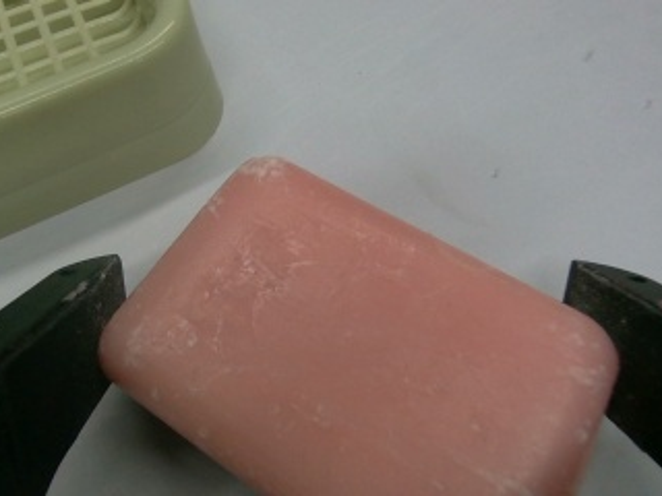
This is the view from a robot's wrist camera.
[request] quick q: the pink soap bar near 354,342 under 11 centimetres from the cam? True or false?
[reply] True
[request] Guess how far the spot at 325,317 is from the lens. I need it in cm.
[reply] Estimated at 6.6 centimetres.
